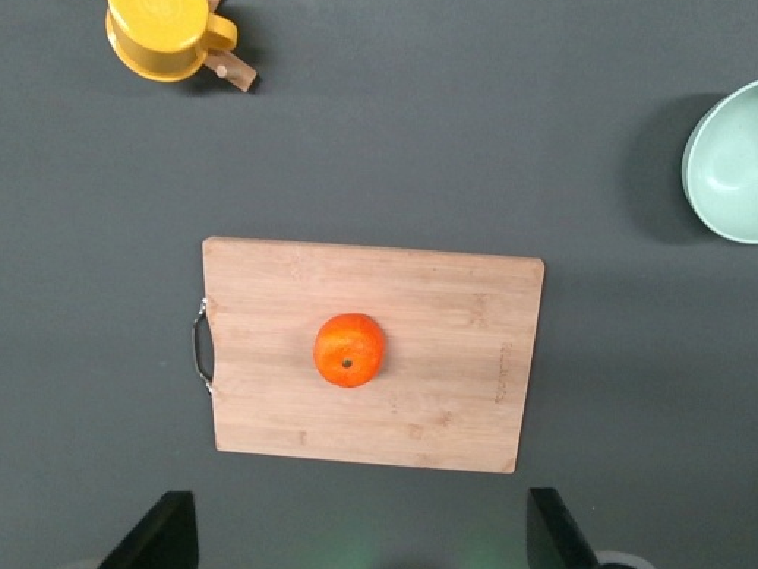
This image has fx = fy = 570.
Where is the orange left-right relative to the gripper fingers, and how far? 34 mm left
Where is the wooden cutting board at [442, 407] left-right relative to the gripper fingers, and how far? 55 mm right
Would the hand remain short of the orange following a 100 mm forward move along its axis? Return a boolean. True
How far in front of the end effector tip, along its axis, is the wooden cutting board? 426 mm
